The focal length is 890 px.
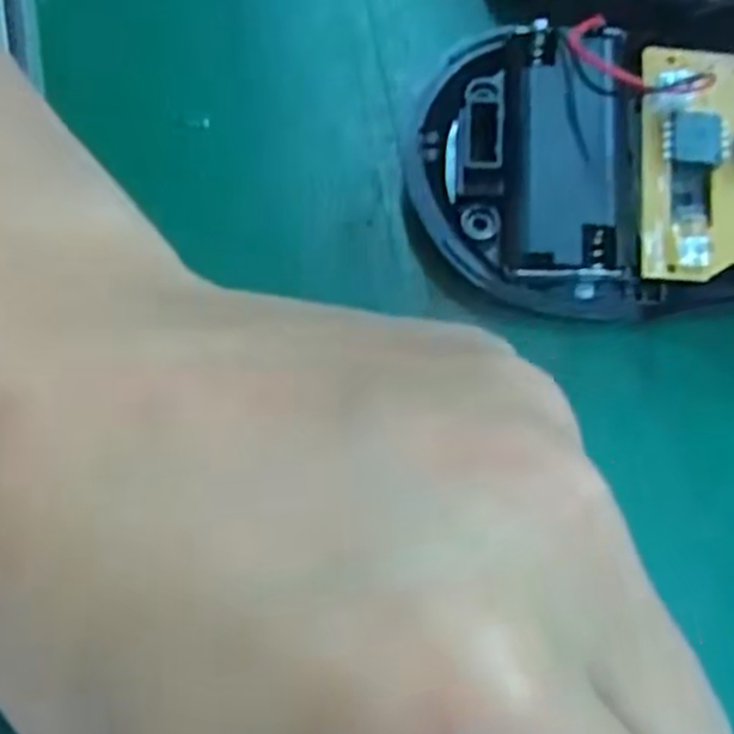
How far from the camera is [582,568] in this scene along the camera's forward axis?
3.68 inches

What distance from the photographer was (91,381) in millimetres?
109

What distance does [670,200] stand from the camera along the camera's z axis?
0.518 ft

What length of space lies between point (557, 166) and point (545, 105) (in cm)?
1.2

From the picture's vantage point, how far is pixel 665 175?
0.16 metres

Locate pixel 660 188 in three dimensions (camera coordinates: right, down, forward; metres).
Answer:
(0.054, -0.033, 0.158)

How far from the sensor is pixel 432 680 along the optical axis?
0.08 metres

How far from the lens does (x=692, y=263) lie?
154mm

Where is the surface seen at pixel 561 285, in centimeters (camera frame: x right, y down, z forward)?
(3.5, -1.5, 15.6)

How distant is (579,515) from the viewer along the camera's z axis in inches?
3.70

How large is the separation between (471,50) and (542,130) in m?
0.02

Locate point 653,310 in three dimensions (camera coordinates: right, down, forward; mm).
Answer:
(53, -11, 160)

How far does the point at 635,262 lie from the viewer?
15.5 centimetres

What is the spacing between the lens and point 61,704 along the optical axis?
99 millimetres

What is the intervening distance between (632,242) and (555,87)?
1.31 inches
